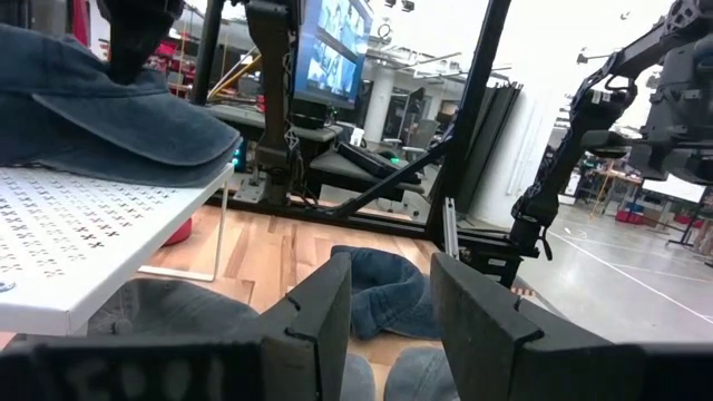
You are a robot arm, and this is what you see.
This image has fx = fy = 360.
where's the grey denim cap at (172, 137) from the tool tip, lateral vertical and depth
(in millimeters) Getting the fingertips onto the grey denim cap at (172, 137) requires moving 150 mm to the left, 11 mm up and 169 mm forward.
